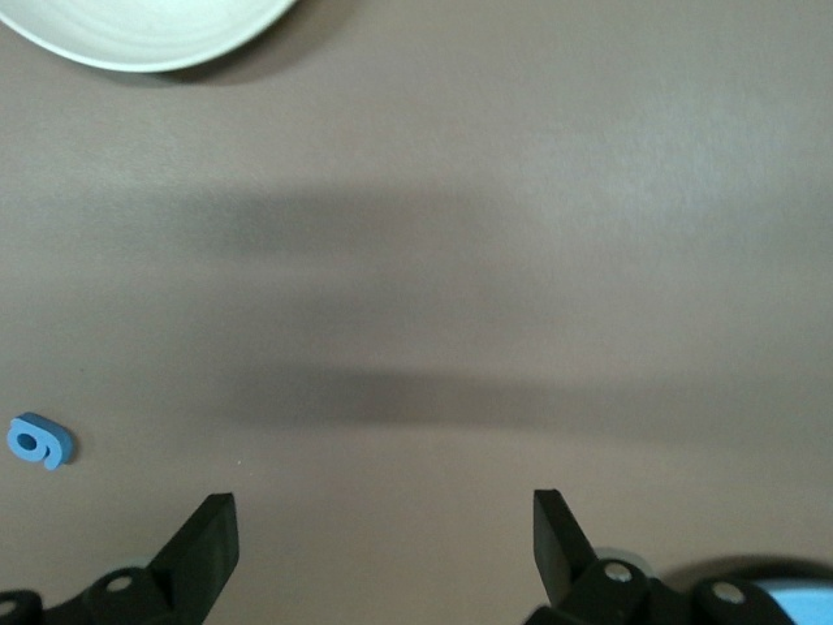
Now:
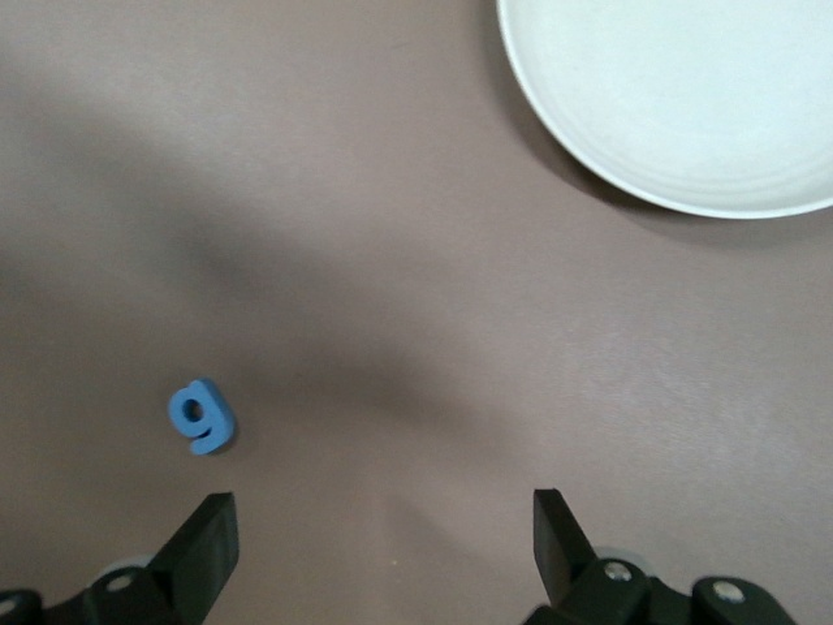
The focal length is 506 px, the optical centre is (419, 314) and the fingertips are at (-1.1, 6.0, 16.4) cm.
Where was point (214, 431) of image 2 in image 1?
[52, 448]
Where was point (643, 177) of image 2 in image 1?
[194, 42]
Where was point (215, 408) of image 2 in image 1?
[42, 431]
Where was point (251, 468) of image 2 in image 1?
[110, 463]
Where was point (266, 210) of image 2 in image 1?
out of view
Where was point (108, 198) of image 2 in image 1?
out of view
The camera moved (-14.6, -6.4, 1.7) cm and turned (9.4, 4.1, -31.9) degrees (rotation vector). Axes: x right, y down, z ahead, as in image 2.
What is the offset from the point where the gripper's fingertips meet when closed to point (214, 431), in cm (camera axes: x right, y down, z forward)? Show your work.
In image 1: (52, 448)
Lens distortion: small
Corrected for the turn = (52, 448) rotated by (-9.4, -4.1, 31.9) degrees = (-55, 298)
Shift in x = -55 - 214 = -269 px
Pixels from centre = -55 - 419 = -474 px
Depth = (focal length * move right - pixels from centre * move ahead) / shift = (506 * (-14.6) - (-474) * 1.7) / (-269) = (-7387.6 - (-805.8)) / (-269) = -6581.8 / (-269) = 24.5 cm
Right of the camera = (x - centre x) * depth / focal length = (214 - 419) * 24.5 / 506 = -9.9 cm
Down from the camera = (y - centre y) * depth / focal length = (431 - 314) * 24.5 / 506 = 5.7 cm
From the fingertips = (right, down, depth) - fingertips = (-9.9, 5.7, 24.5) - (-1.1, 6.0, 16.4) = (-8.8, -0.3, 8.1) cm
Between the fingers? no
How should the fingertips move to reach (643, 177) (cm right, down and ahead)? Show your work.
In image 1: (194, 42)
Lens distortion: small
Corrected for the turn = (194, 42) rotated by (-9.4, -4.1, 31.9) degrees = (320, 53)
Shift in x = 320 - 643 = -323 px
Pixels from centre = 320 - 419 = -99 px
Depth = (focal length * move right - pixels from centre * move ahead) / shift = (506 * (-14.6) - (-99) * 1.7) / (-323) = (-7387.6 - (-168.3)) / (-323) = -7219.3 / (-323) = 22.4 cm
Right of the camera = (x - centre x) * depth / focal length = (643 - 419) * 22.4 / 506 = 9.9 cm
Down from the camera = (y - centre y) * depth / focal length = (177 - 314) * 22.4 / 506 = -6.1 cm
From the fingertips = (right, down, depth) - fingertips = (9.9, -6.1, 22.4) - (-1.1, 6.0, 16.4) = (11.0, -12.1, 6.0) cm
Between the fingers? no
